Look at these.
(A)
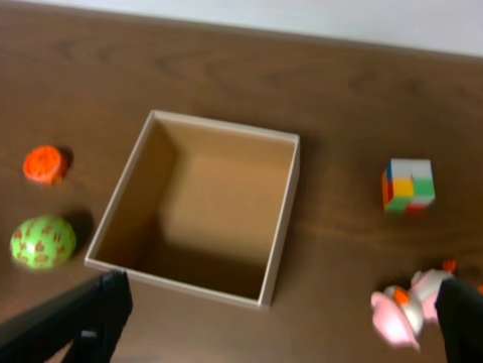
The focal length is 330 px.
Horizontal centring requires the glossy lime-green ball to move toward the right.
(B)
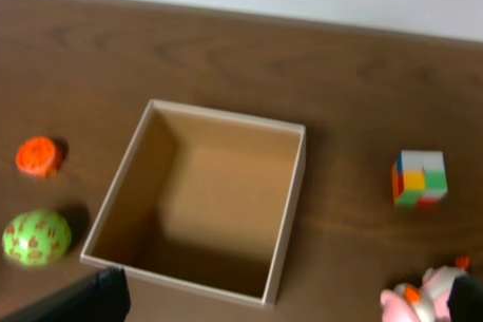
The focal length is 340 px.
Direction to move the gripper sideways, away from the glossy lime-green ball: right.
